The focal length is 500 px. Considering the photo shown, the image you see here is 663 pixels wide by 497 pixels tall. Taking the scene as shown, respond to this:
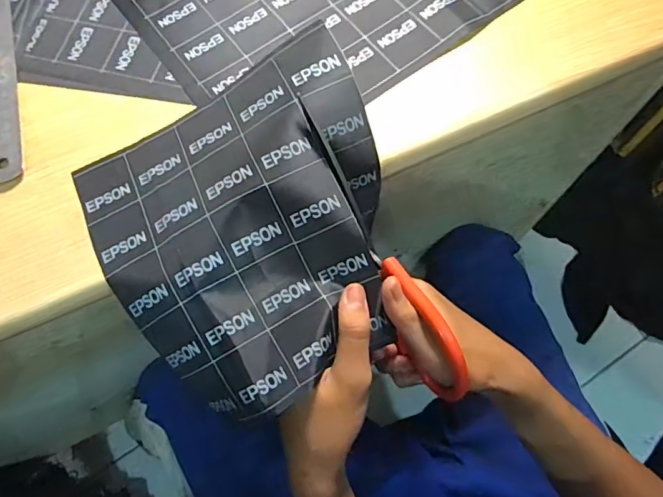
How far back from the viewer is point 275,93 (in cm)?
31.4

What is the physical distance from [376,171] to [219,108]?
11.3 centimetres

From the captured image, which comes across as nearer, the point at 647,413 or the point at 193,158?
the point at 193,158

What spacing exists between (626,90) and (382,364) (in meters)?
0.337

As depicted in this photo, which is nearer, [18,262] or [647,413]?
[18,262]

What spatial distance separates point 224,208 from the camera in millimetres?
298

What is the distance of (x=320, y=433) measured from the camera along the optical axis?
0.293 metres

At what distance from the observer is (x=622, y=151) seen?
1.090 meters

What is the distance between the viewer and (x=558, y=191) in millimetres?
671

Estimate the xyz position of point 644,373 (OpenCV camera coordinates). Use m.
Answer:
(0.622, 0.250, 1.018)

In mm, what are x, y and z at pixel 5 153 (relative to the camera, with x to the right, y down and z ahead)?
(-225, -65, 332)

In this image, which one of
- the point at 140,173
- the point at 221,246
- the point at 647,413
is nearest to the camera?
the point at 221,246

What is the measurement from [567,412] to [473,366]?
8.6 cm

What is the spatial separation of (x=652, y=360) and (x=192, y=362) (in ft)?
3.403

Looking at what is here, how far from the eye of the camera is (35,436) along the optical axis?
25.19 inches

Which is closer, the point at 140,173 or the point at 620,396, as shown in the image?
the point at 140,173

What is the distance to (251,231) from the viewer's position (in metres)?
0.301

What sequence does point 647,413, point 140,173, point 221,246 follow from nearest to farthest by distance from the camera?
point 221,246 → point 140,173 → point 647,413

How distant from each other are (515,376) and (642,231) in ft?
2.995

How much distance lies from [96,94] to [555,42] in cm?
34.6

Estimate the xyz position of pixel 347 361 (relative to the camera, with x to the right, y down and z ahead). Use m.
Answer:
(0.009, 0.068, 0.295)

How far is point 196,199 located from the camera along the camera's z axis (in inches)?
12.07

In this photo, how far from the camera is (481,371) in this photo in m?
0.316
